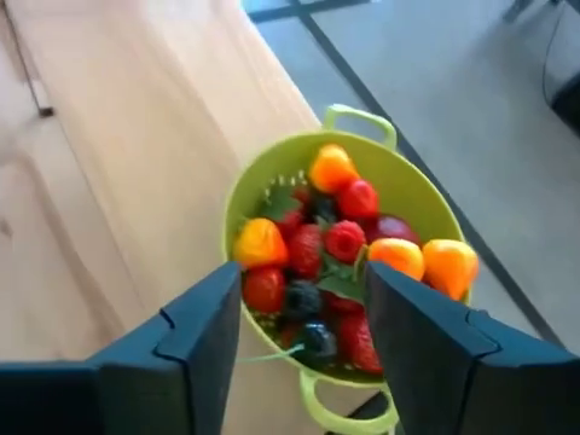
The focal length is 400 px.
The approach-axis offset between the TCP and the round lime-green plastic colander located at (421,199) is 6 inches.
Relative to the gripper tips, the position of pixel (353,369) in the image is lower.
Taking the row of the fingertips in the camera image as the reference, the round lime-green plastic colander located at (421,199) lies above it.
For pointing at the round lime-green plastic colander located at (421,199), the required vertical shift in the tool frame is down.
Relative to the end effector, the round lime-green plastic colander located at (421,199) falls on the right.
